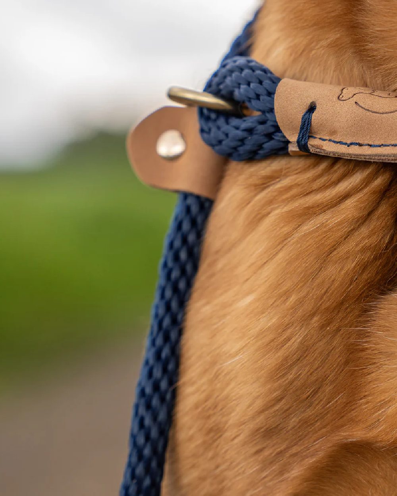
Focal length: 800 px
**how far the braided rope lead located at column 247, row 128 from the metal ring on lead located at column 202, row 100
Measure in centimeters. A rough figure will do. Answer in a sentence.**
The Euclidean distance from the braided rope lead located at column 247, row 128 to the metal ring on lead located at column 202, row 100 measures 2 cm.

**how far pixel column 391, row 26 from the silver rivet stud located at column 170, row 145
Measure in centimeters. A rough figure will do. Answer in a sentence.**
The Euclidean distance from pixel column 391, row 26 to the silver rivet stud located at column 170, row 145 measures 9 cm.

**how far pixel column 289, row 21 from pixel column 223, row 183
Measure in centimeters. A rough figure will do. Answer in a sentence.**
The Euclidean distance from pixel column 289, row 21 to pixel column 223, row 183 measures 6 cm.

**how far the leather tab located at column 181, row 168 from pixel column 284, row 286
Measure in centimeters. A rough figure will do. Answer in a sentence.**
The Euclidean distance from the leather tab located at column 181, row 168 to pixel column 284, row 286 measures 6 cm.

**What's the distance to the braided rope lead located at column 247, row 128 from the camera position, in centimeters? A rough figure will do. Answer in a sentence.**
In this image, the depth of the braided rope lead located at column 247, row 128 is roughly 26 cm.

